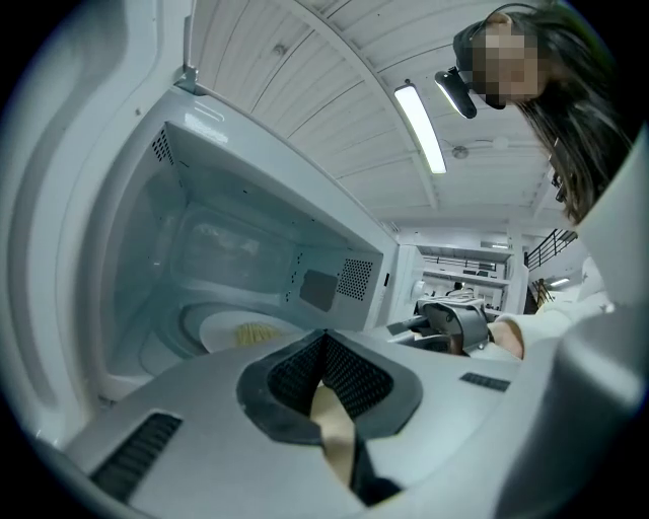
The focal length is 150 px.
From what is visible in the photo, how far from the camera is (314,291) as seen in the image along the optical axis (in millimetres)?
329

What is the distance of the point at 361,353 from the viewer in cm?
7.2

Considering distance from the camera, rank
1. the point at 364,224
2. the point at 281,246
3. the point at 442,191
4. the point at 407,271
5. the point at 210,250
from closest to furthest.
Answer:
the point at 364,224
the point at 407,271
the point at 210,250
the point at 281,246
the point at 442,191

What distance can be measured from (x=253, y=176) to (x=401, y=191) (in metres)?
3.119

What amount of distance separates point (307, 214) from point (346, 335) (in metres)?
0.126

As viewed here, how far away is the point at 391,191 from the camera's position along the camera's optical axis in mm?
2665

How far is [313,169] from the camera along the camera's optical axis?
128 millimetres

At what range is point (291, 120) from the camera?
1.672 m

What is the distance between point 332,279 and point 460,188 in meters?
2.974

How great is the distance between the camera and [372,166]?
7.295 feet

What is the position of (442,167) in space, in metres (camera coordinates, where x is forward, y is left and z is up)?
(1.439, -1.437, 1.104)

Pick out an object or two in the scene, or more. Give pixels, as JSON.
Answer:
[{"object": "plate", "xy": [219, 329]}]

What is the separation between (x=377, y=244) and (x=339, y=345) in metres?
0.164

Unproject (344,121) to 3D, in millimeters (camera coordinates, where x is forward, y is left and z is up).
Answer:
(1548, -243, 1733)

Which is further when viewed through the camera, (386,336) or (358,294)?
(358,294)

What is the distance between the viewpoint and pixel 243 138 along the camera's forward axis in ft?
0.284

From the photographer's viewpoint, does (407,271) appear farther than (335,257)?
No

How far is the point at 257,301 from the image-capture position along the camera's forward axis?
36.6 centimetres
